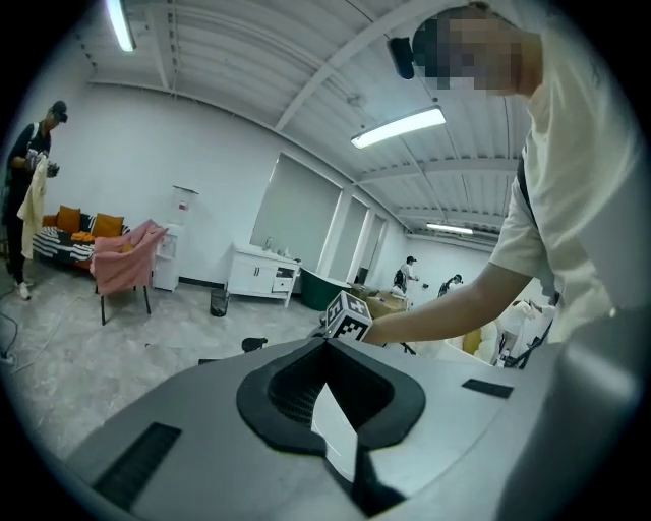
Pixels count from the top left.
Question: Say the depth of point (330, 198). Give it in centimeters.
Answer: Roughly 320.3 cm.

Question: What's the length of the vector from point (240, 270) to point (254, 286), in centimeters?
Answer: Roughly 32.7 cm.

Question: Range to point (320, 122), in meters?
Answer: Roughly 1.871 m.

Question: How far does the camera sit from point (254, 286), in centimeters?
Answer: Roughly 210.2 cm.

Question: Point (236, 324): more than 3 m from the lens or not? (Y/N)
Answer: N.

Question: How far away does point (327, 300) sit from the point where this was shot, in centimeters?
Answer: Roughly 290.2 cm.

